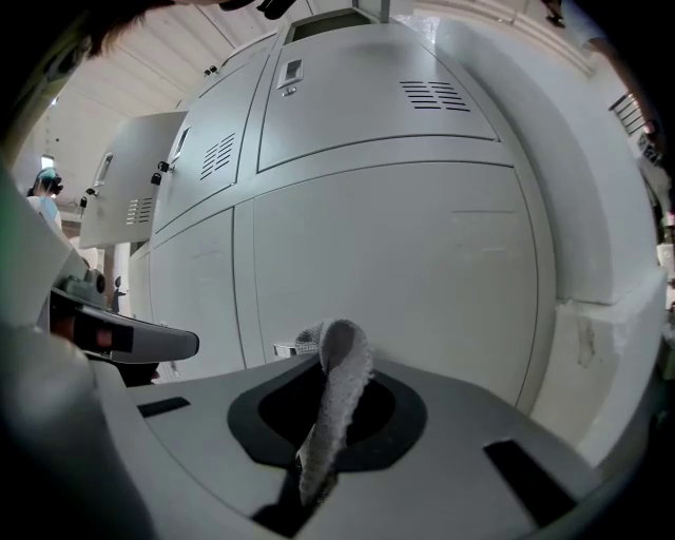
(1) How much further from the camera does the spot at pixel 238,170 appear to be than the spot at pixel 473,251?
(1) 97 millimeters
(2) 59 millimeters
(3) 35 millimeters
(4) 21 millimeters
Solution: (2) 59 millimeters
(2) How far do you reckon the spot at pixel 310,155 is from the spot at pixel 477,286?
(1) 178 millimeters
(2) 257 millimeters
Solution: (1) 178 millimeters
(3) Please tell me the depth of the spot at pixel 316,319 as seen from the camera.
(1) 223 millimeters
(2) 126 millimeters
Solution: (2) 126 millimeters
(4) Is the gap between the camera and the spot at pixel 231,303 smaller than 300 millimeters?
(1) Yes
(2) No
Solution: (1) Yes
(5) Length of the straight line joining the spot at pixel 473,251 and the spot at pixel 231,303?
(1) 475 millimeters
(2) 224 millimeters
Solution: (2) 224 millimeters
(6) Report the depth value at the spot at pixel 477,286.
(1) 94 millimeters
(2) 160 millimeters
Solution: (1) 94 millimeters
(7) Which has the larger distance to the camera, the spot at pixel 310,155 or the spot at pixel 421,167?
(1) the spot at pixel 310,155
(2) the spot at pixel 421,167
Solution: (1) the spot at pixel 310,155
